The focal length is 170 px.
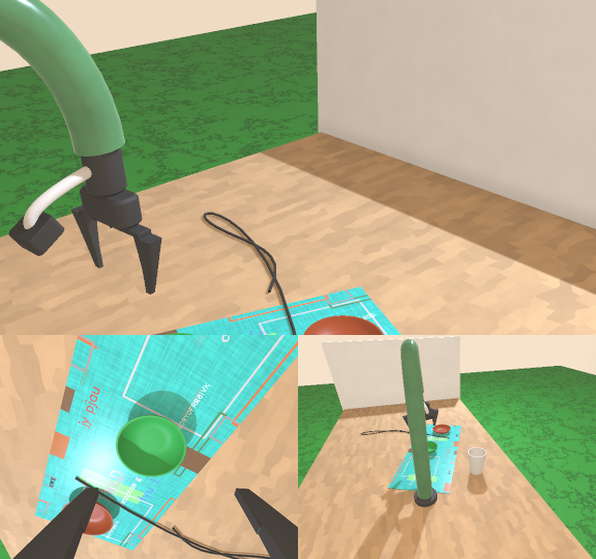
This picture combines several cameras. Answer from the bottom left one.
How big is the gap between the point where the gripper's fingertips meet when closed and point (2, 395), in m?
0.310

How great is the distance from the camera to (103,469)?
0.331m

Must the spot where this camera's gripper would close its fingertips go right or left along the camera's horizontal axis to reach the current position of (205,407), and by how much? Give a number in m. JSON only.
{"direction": "right", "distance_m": 0.072}

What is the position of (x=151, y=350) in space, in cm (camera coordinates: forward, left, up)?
(22.7, -0.4, 12.7)

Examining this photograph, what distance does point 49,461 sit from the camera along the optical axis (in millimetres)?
332

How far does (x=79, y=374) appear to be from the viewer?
9.77 inches

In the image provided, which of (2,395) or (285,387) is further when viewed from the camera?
(2,395)

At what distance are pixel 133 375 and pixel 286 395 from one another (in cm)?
22.1

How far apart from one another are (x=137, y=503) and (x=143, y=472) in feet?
0.373

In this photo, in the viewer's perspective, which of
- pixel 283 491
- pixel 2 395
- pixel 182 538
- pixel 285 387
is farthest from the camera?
pixel 182 538

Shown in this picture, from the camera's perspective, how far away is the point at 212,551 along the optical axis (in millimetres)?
429

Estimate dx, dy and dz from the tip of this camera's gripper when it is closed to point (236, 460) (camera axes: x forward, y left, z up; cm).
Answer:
(17.7, -14.1, 0.9)

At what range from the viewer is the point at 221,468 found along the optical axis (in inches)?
12.33

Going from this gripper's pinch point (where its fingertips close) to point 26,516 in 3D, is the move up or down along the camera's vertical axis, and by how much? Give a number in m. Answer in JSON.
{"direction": "down", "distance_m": 0.139}

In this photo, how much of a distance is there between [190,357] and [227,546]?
44.1cm

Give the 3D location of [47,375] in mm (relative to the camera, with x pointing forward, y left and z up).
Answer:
(254, 151, 107)

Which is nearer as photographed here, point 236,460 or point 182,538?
point 236,460

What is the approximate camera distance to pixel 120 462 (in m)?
0.321

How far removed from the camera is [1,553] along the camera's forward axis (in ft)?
5.854

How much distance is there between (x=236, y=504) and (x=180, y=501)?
115 millimetres

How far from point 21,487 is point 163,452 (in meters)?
0.325

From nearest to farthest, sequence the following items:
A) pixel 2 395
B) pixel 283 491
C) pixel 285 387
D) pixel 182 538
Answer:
pixel 285 387 < pixel 2 395 < pixel 283 491 < pixel 182 538

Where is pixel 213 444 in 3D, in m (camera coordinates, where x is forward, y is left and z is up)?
(0.288, -0.108, 0.005)

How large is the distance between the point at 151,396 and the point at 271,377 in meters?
0.166

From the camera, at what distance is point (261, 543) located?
16.17 inches

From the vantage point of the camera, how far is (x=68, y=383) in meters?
0.256

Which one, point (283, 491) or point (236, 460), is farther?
point (283, 491)
